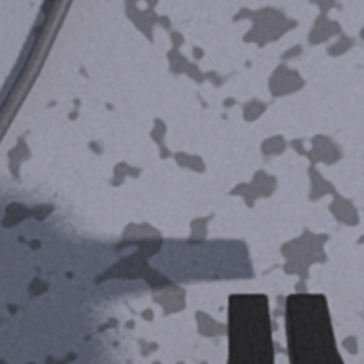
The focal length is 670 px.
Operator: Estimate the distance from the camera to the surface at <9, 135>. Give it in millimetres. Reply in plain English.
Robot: Somewhere near 124 mm.
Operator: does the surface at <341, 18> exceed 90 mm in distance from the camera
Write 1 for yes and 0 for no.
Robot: 1
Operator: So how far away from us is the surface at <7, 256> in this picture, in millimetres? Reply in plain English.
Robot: The camera is 128 mm from the surface at <7, 256>.
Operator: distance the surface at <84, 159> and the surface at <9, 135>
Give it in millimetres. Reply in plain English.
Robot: My estimate is 14 mm.
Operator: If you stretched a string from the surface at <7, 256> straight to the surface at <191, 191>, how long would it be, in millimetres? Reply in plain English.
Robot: I'd say 37 mm.
